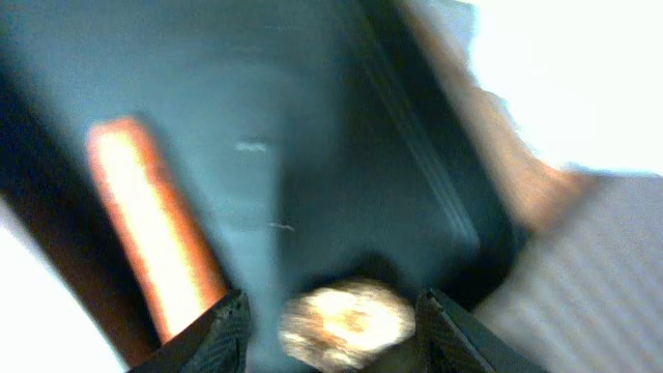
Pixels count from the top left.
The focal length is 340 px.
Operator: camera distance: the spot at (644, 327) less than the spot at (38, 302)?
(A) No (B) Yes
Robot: A
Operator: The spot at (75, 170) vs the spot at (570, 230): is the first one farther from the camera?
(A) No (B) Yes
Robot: A
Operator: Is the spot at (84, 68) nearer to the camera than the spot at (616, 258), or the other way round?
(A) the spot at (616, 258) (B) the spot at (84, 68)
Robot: B
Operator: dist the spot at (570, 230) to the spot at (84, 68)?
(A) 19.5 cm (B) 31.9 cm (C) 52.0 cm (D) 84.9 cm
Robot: B
